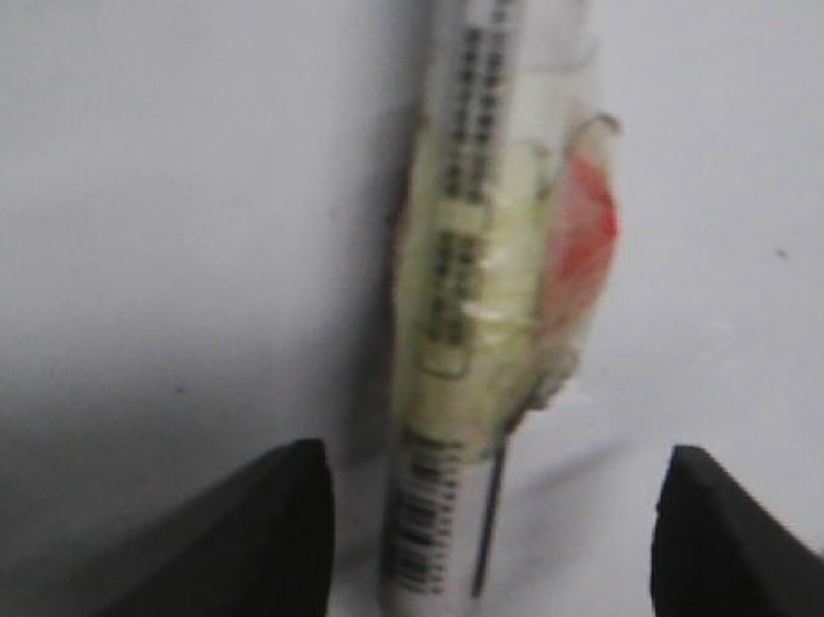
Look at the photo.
Q1. How do I get my jaws over to the marker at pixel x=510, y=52? Need all three directions. [centimeters]
A1. right: 0.1, up: 6.0, back: 0.9

